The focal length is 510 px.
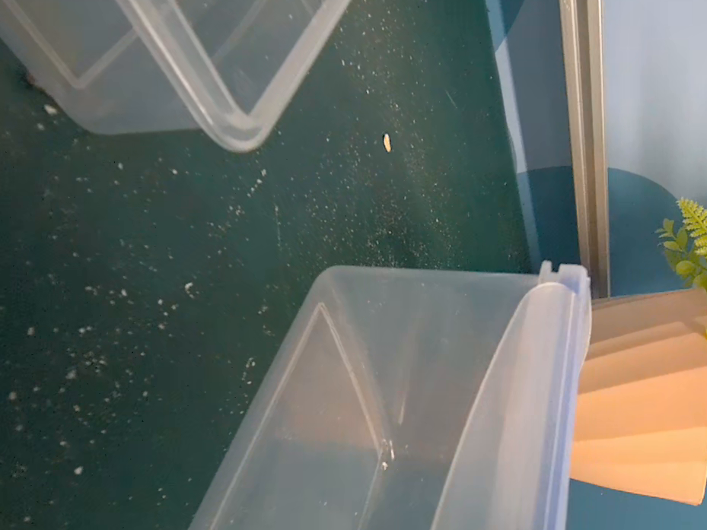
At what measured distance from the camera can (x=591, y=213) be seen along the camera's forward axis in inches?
18.30

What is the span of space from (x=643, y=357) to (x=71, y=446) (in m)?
0.396

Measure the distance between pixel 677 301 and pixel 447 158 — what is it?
0.242 m

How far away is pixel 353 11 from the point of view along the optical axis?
0.236 meters

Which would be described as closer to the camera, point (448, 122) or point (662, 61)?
point (448, 122)

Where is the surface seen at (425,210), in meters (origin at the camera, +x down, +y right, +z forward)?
(-0.028, 0.044, 0.300)

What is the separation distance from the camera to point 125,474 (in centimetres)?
13.3

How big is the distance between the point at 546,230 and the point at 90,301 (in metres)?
0.478

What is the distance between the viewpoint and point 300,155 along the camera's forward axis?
0.654 feet

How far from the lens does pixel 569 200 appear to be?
494 millimetres

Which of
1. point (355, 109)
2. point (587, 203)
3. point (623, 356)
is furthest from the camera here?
point (587, 203)

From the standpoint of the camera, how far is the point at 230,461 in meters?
0.162

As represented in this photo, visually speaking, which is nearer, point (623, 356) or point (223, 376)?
point (223, 376)

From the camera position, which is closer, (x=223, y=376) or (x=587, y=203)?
(x=223, y=376)

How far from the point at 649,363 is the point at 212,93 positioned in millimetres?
392

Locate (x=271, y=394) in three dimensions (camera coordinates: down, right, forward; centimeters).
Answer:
(4.3, -2.7, 17.9)

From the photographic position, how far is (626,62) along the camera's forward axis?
0.405 m

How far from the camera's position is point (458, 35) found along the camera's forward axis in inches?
13.82

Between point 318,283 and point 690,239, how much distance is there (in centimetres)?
41.5

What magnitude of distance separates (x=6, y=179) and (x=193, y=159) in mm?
48

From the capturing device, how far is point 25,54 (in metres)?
0.121

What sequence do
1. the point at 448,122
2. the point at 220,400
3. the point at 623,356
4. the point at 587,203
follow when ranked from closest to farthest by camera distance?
1. the point at 220,400
2. the point at 448,122
3. the point at 623,356
4. the point at 587,203

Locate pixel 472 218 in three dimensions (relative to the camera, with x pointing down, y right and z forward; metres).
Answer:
(-0.030, 0.091, 0.378)
